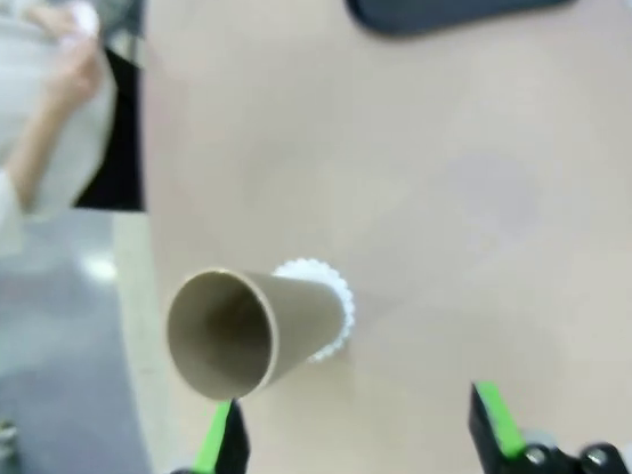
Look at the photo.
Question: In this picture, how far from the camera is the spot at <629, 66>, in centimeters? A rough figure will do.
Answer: 29 cm

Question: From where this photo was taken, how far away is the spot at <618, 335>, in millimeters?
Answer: 288 mm

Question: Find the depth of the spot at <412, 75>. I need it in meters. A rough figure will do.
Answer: 0.38 m

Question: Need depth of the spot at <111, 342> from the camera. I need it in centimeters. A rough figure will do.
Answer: 165 cm

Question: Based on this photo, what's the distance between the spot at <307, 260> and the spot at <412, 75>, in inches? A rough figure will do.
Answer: 8 in

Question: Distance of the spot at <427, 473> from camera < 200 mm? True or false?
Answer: false

